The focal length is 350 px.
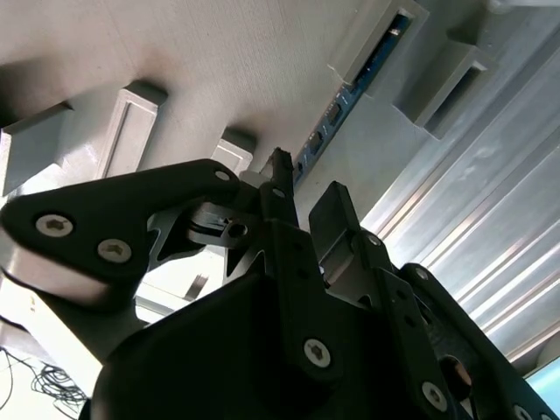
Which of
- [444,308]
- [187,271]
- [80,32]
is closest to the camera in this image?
[444,308]

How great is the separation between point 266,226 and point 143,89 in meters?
0.099

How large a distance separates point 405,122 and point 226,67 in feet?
0.288

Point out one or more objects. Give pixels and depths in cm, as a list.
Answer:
- stick (359,79): 13.5 cm

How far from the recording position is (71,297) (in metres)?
0.068

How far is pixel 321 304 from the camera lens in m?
0.079

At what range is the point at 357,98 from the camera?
0.135 metres

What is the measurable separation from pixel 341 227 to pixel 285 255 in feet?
0.152

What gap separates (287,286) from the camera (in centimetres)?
7.9

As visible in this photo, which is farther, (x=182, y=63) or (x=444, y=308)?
(x=182, y=63)

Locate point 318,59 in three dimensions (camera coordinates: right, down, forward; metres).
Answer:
(0.018, -0.065, 0.152)

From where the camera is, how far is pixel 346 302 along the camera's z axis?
0.090m

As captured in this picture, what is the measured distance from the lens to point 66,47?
151mm

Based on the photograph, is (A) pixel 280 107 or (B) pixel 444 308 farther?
(A) pixel 280 107

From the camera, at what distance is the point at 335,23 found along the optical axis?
0.144 m

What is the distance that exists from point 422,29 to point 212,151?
10.9 centimetres

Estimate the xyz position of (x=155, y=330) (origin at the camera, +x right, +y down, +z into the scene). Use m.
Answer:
(-0.023, 0.023, 0.064)

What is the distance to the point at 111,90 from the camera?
160 mm
